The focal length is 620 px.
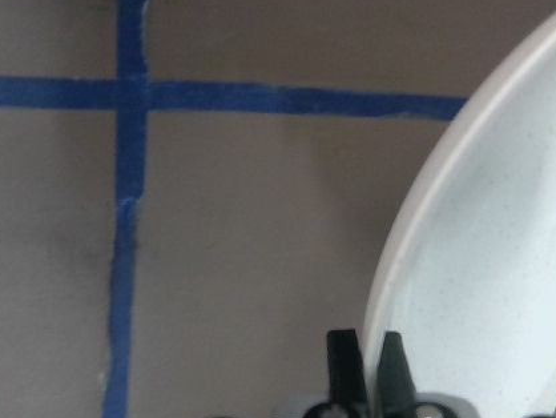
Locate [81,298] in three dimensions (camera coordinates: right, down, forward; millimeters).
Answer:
(-66, 31, 216)

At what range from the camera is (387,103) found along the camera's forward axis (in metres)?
0.22

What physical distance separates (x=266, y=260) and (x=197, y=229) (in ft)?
0.10

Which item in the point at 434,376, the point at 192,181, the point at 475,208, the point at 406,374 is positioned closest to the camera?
the point at 406,374

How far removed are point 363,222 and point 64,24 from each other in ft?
0.40

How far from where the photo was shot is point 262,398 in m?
0.26

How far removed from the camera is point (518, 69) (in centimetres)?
12.9

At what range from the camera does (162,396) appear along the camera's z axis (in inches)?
9.51

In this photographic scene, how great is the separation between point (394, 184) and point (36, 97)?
0.407 feet

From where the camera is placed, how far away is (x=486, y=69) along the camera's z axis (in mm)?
222

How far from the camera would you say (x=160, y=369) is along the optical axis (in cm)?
23.6

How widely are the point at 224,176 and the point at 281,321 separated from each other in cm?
6.5

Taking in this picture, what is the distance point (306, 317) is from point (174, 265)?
0.06 metres

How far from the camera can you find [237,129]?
8.14 inches

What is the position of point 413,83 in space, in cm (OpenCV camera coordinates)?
(4.7, -4.4, 21.6)

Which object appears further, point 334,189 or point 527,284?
point 334,189

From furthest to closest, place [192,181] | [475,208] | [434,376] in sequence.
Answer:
[192,181] → [434,376] → [475,208]

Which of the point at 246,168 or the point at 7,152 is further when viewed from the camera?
the point at 246,168

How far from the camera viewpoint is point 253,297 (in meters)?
0.23

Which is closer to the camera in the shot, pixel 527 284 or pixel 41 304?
pixel 527 284

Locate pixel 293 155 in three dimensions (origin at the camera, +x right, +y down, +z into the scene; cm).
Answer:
(0.5, -1.9, 21.6)

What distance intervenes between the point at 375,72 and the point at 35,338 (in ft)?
0.48

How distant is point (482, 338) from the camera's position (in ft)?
0.59
